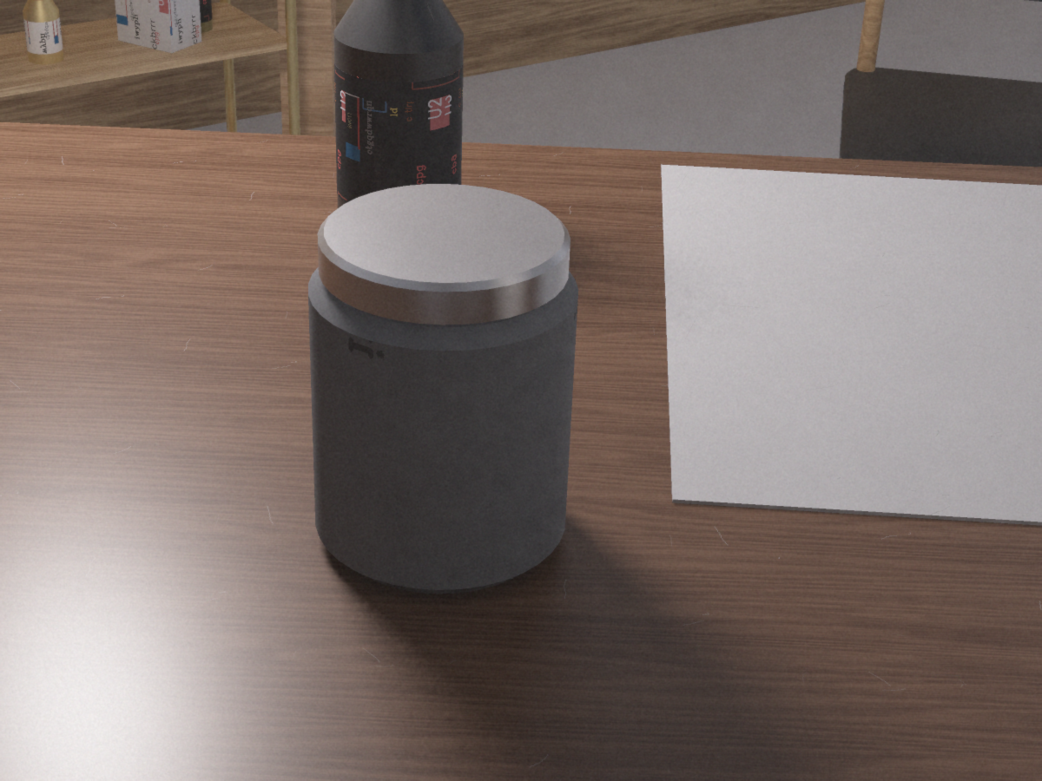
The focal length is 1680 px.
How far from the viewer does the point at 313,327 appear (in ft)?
1.745

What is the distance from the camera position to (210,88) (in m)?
3.507

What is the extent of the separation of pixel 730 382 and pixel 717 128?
9.890 feet

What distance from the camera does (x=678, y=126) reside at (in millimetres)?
3634

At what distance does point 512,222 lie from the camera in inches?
21.24

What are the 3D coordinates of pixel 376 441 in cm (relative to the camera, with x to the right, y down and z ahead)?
(-4.5, 1.6, 52.5)

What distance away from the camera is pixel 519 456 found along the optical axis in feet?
1.749

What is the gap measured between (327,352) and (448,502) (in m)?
0.061

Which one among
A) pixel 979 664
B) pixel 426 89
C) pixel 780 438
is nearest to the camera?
pixel 979 664

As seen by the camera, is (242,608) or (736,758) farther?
(242,608)

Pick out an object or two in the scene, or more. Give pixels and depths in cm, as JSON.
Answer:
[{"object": "jar", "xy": [441, 385], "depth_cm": 51.0}]

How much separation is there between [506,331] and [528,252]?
1.07 inches

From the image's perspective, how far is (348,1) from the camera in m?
3.606

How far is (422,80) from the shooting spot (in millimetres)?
759

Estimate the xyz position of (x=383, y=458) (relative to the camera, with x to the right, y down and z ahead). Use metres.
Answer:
(-0.043, 0.021, 0.527)

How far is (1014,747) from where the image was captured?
0.500m

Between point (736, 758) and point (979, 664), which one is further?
point (979, 664)

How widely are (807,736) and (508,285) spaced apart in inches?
6.36
